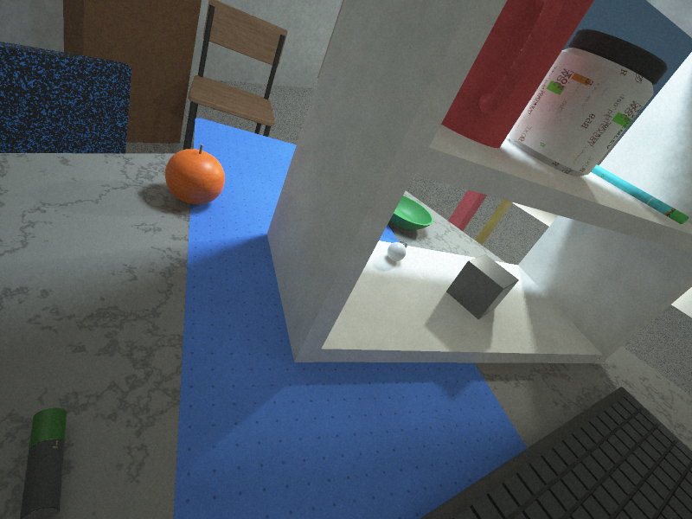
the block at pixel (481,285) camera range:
41.6 cm
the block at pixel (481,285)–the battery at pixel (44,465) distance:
38.3 cm
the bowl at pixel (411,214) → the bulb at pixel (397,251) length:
19.6 cm
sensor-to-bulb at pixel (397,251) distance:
44.2 cm
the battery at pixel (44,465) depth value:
17.9 cm
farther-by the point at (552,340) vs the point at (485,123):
17.5 cm
